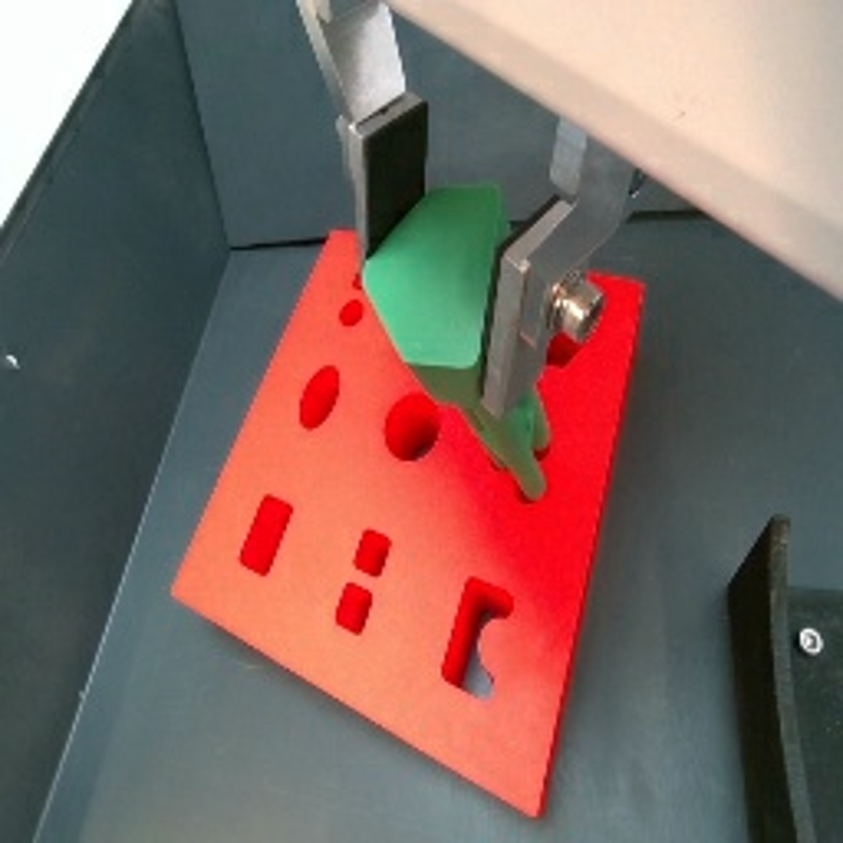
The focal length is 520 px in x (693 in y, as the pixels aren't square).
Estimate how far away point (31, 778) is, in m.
0.33
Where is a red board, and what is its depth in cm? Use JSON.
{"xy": [357, 531], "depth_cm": 29.7}
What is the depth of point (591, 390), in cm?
29.2
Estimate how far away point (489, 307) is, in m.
0.13
